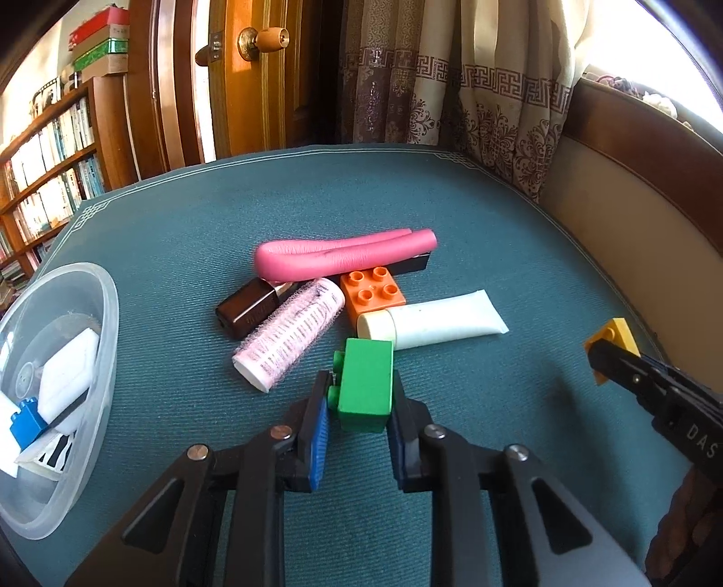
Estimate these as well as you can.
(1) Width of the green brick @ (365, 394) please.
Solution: 0.019 m
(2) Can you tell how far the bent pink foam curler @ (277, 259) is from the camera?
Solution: 0.149 m
